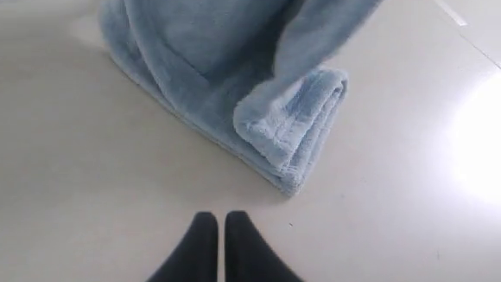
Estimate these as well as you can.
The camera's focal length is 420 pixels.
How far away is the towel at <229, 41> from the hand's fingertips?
311mm
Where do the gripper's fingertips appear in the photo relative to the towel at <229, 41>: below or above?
below
